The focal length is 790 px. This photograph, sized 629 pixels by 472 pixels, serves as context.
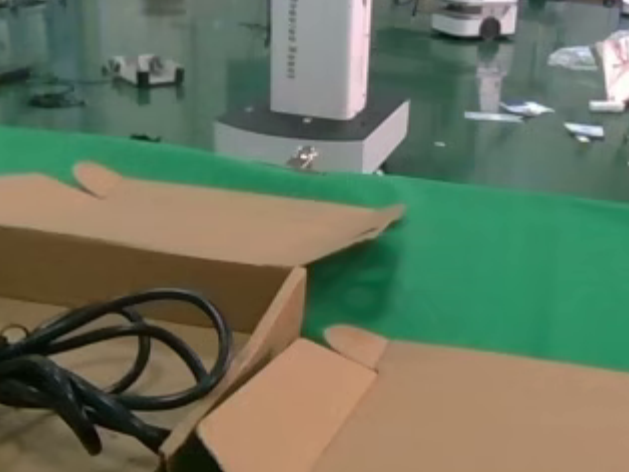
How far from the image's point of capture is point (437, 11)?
5.33 meters

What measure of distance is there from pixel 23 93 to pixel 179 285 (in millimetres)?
3830

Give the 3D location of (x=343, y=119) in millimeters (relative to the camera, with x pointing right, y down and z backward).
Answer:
(103, -402, -2688)

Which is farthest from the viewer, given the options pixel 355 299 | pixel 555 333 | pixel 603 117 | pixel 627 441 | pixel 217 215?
pixel 603 117

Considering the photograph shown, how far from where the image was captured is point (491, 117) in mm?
3723

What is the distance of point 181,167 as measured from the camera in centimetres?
80.4

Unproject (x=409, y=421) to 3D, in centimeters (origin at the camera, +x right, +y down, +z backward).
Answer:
(5.0, 9.5, -40.9)

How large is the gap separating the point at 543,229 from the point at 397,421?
329 mm

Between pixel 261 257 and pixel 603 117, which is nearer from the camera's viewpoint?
pixel 261 257

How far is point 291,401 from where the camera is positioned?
0.40m

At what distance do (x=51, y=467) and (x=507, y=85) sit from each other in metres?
4.17

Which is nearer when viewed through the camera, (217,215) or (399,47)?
(217,215)

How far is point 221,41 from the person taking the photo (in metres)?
5.23

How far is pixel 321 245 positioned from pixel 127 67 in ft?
12.92

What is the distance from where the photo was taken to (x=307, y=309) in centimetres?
56.0

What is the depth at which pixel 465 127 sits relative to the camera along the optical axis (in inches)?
140.97

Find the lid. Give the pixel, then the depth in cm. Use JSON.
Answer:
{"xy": [563, 471], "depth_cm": 36.7}

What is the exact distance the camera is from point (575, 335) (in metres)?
0.52
